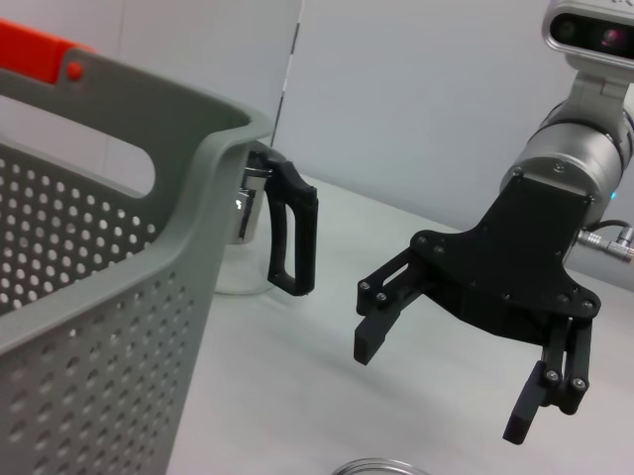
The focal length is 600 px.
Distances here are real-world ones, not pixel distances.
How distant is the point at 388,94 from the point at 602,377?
18.27 inches

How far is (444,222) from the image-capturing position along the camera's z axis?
0.861m

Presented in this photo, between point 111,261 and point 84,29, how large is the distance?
0.257 meters

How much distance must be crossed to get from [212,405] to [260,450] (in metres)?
0.044

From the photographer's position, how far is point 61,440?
0.187 metres

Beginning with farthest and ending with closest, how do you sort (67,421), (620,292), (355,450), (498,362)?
(620,292)
(498,362)
(355,450)
(67,421)

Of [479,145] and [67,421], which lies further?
[479,145]

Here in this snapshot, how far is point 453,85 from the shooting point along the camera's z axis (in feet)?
2.644

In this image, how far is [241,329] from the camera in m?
0.460

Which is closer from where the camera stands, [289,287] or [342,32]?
[289,287]

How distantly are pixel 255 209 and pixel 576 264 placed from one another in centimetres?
51.7

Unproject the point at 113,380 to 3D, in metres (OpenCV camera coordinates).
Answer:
(-0.066, 0.047, 0.205)

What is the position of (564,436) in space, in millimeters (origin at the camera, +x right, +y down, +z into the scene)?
(182, 140, 437)

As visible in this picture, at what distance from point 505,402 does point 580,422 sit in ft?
0.190

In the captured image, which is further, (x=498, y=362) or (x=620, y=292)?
(x=620, y=292)

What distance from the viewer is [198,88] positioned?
0.281 m

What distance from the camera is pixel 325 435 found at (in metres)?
0.373

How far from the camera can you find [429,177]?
84.9 cm

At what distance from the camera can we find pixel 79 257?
0.330m

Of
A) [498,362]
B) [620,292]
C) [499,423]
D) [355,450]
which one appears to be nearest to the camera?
[355,450]

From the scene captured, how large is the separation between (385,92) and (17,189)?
1.949ft

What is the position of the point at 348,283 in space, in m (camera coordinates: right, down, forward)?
(0.037, 0.041, 0.582)

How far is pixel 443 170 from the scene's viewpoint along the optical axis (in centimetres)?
84.1
